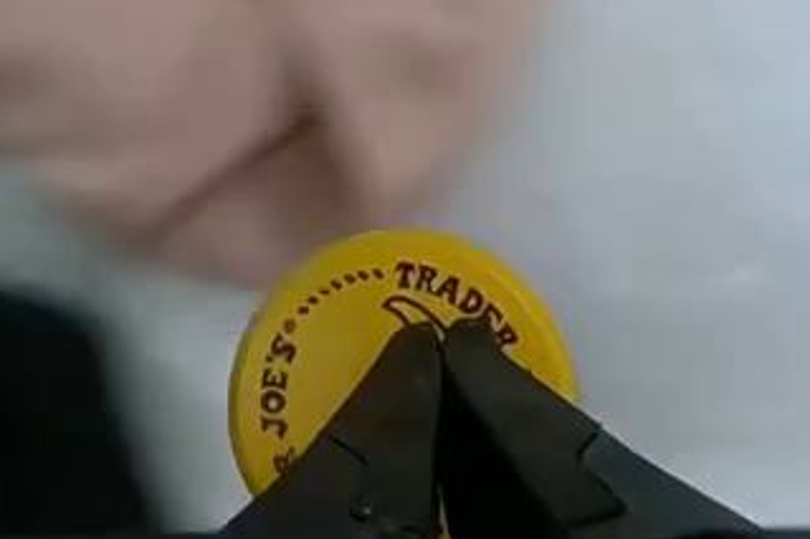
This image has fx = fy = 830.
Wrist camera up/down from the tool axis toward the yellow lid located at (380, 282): up
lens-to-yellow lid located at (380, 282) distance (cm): 11
